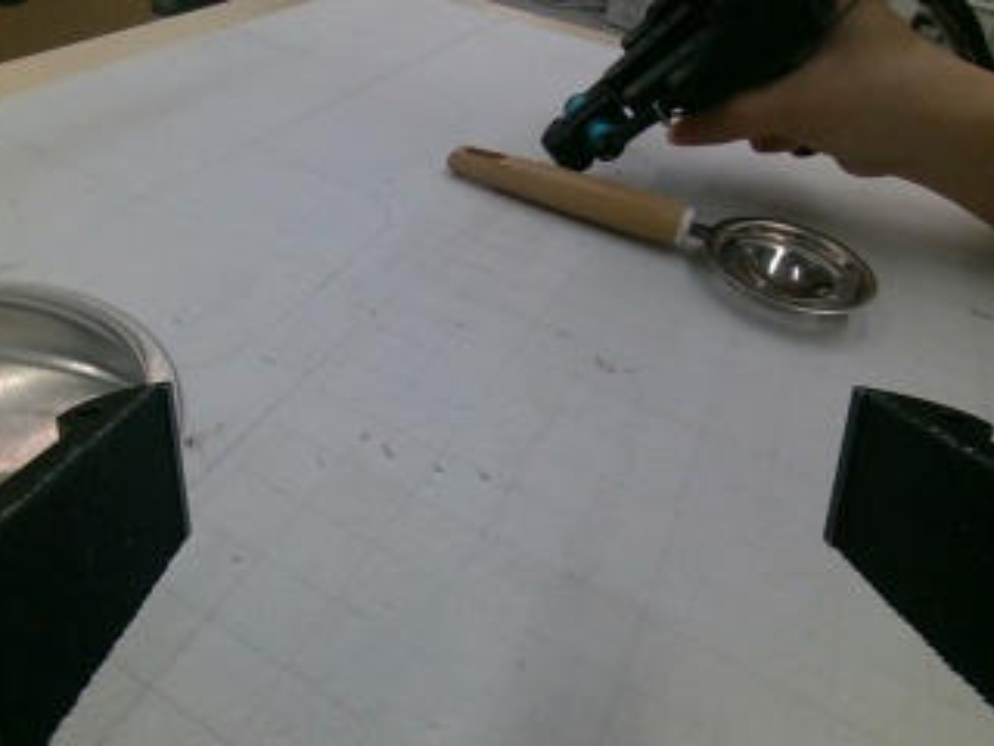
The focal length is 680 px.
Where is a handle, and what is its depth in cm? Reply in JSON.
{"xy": [644, 216], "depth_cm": 32.2}
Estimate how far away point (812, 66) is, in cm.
31.3
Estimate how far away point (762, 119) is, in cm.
32.6
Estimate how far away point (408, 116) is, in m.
0.42
